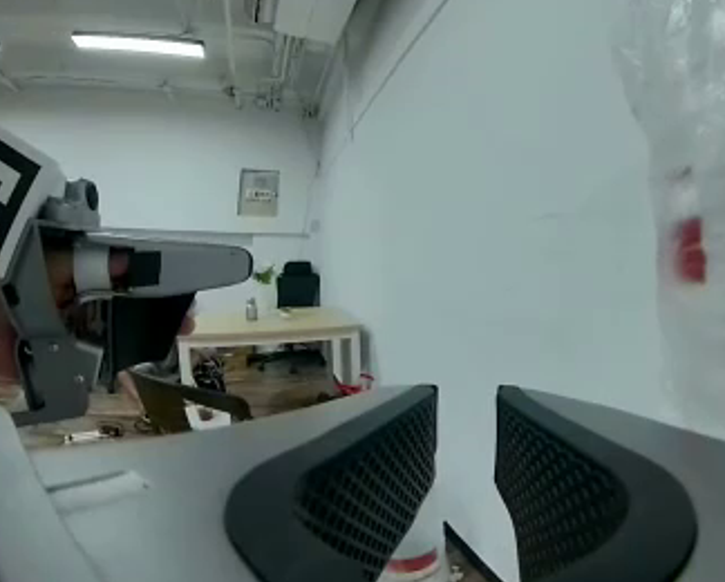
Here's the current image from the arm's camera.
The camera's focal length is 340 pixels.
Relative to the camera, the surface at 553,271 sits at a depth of 24.3 in.
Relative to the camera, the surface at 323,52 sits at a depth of 113.4 in.
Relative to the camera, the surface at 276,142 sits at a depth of 156.4 in.
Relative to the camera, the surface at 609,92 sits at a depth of 16.7 in.
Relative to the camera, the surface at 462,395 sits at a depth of 40.4 in.
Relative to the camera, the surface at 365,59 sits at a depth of 81.8 in.
